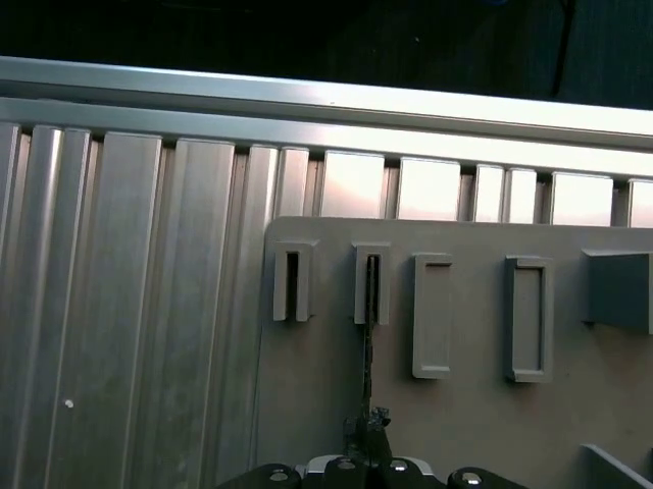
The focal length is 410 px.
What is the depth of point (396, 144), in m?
0.209
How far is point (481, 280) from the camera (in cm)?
20.0
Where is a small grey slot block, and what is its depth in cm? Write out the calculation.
Position in the image: (529, 274)
Edge pixels: (528, 382), (529, 257)
Size in the image = sqrt((529 - 528)^2 + (382 - 257)^2) = 125 px
Actual size ≈ 5.9 cm
Depth = focal length * actual size / size in the image = 410 * 5.9 / 125 = 19.4 cm
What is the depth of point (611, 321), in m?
0.181
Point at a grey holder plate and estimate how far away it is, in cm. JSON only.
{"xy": [495, 376], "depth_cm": 19.4}
